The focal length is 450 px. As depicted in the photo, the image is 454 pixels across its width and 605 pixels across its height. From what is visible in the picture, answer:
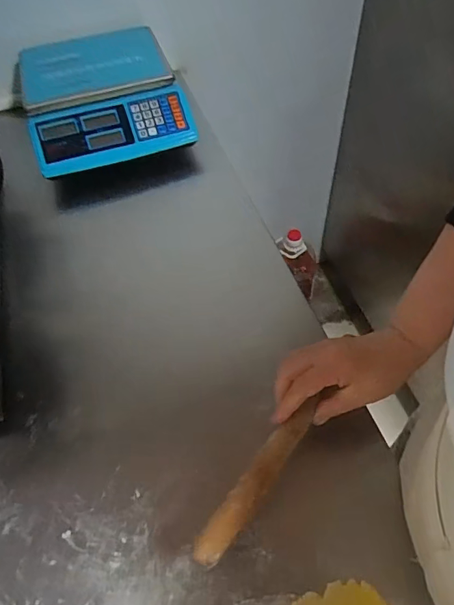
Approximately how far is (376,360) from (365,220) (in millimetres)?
1338

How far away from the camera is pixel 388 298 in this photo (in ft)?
6.325

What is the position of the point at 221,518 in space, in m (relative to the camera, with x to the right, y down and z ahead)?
(-0.005, 0.185, 0.383)

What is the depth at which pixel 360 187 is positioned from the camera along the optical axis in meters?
1.533

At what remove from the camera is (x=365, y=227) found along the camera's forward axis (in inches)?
66.49

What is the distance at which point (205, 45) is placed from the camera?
41.39 inches

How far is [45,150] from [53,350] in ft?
1.170

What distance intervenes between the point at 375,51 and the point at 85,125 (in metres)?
0.690

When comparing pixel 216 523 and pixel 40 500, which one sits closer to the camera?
pixel 216 523

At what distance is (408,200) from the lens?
1599mm

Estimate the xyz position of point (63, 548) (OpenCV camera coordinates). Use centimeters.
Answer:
(-16.4, 24.6, 44.7)

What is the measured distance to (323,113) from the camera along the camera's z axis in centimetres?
121.0

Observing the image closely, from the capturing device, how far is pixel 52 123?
778mm

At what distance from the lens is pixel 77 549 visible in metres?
0.446

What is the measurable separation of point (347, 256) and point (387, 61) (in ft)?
2.735

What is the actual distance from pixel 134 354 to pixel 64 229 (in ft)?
1.101

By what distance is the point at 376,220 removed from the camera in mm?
1660

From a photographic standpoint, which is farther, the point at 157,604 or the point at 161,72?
the point at 161,72

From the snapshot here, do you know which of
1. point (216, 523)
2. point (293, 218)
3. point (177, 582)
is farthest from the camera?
point (293, 218)

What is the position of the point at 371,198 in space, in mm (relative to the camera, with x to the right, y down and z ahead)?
(510, -369, 1579)

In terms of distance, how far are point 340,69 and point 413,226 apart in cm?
80.4

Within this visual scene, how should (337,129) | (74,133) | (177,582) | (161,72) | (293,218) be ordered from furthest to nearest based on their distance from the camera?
(293,218), (337,129), (161,72), (74,133), (177,582)
